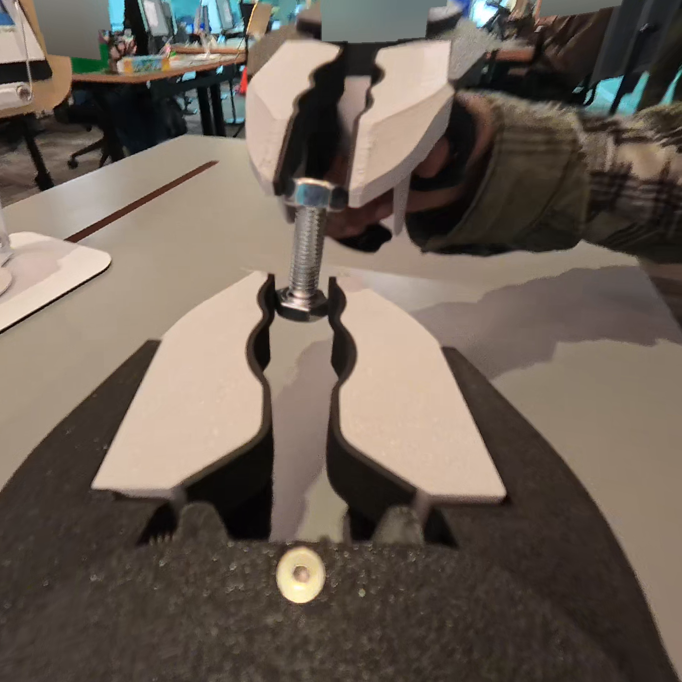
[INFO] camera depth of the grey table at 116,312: 0.319 m
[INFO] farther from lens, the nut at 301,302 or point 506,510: the nut at 301,302
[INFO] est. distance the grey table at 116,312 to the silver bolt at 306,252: 0.269 m
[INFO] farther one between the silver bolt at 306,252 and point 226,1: point 226,1
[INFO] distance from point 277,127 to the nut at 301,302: 0.054 m
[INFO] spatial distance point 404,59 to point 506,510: 0.146 m
